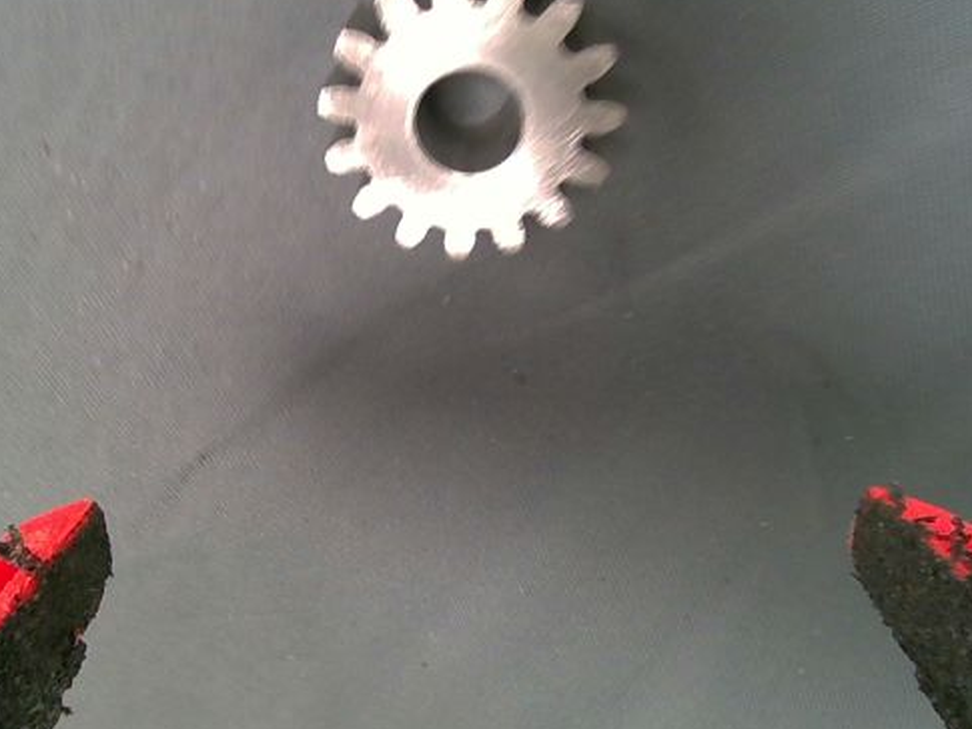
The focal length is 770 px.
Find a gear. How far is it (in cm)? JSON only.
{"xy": [492, 39], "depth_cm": 10.1}
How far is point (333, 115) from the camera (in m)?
0.108
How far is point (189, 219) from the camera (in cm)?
14.4
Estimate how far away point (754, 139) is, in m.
0.130
